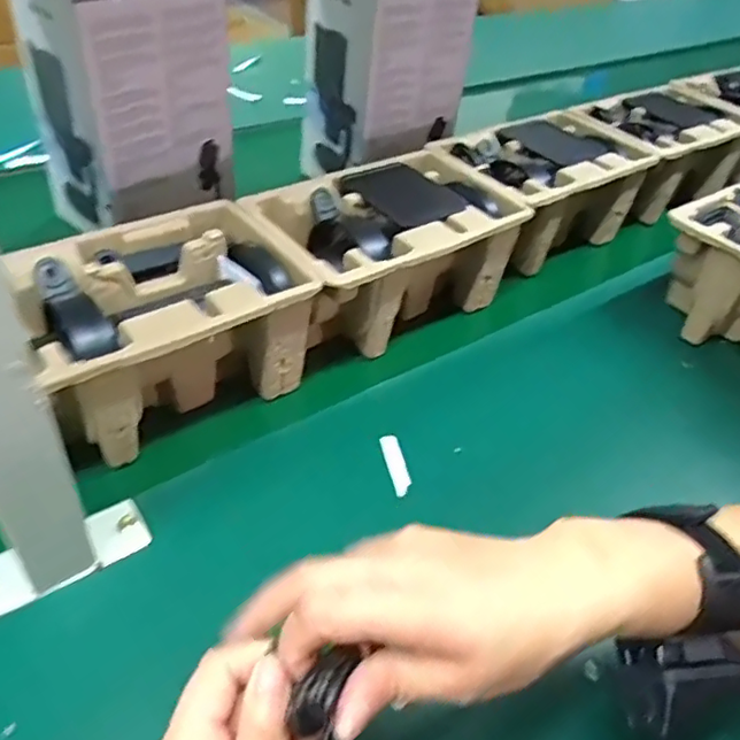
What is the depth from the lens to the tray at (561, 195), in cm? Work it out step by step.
Opposite edges: (441, 143), (657, 162)
Real span across the view ≈ 24.5 cm
Span in pixels = sqrt((657 - 441)^2 + (162 - 143)^2) = 217 px
Focal length ≈ 650 px
Distance from the camera = focal length * real span / span in pixels = 650 * 24.5 / 217 = 73.4 cm
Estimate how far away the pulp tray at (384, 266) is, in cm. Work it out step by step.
Opposite edges: (311, 319), (531, 215)
Real span across the view ≈ 22.5 cm
Span in pixels = sqrt((531 - 311)^2 + (319 - 215)^2) = 243 px
Distance from the camera = focal length * real span / span in pixels = 650 * 22.5 / 243 = 60.2 cm
